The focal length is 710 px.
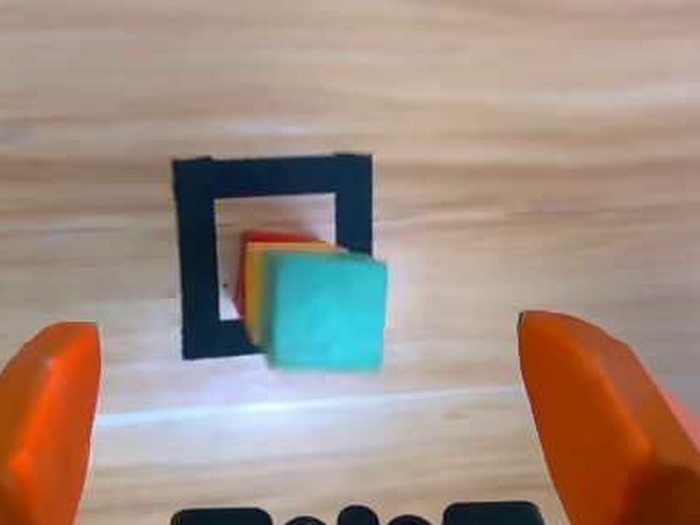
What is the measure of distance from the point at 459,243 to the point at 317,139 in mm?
94

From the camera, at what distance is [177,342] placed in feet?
1.18

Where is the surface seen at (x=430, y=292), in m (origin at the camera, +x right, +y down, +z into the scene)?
(0.042, 0.016, 0.388)

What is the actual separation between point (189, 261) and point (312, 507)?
152mm

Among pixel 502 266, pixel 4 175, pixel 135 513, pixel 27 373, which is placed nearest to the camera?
pixel 27 373

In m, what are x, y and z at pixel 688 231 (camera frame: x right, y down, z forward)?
(0.187, -0.017, 0.419)

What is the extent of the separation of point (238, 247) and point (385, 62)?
0.12 m

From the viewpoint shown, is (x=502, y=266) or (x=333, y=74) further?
(x=502, y=266)

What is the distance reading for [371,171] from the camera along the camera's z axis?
0.37m

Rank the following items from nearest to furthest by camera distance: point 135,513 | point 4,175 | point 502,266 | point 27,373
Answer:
1. point 27,373
2. point 4,175
3. point 135,513
4. point 502,266

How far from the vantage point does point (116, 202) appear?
1.130 feet

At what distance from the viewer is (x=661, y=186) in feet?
1.35

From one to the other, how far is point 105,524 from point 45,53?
0.24m

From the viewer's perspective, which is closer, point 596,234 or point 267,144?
point 267,144

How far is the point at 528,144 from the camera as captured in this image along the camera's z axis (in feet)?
1.28

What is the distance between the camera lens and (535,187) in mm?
395

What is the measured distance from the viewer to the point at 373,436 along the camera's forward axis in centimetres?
38.9

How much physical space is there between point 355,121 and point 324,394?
0.474 feet

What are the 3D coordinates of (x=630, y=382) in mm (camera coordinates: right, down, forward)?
(42, 18, 112)

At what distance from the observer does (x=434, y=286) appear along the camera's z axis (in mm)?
388

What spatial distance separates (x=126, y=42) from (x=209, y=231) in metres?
0.10

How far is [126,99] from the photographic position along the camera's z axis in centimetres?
34.1

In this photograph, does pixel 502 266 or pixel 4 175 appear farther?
pixel 502 266
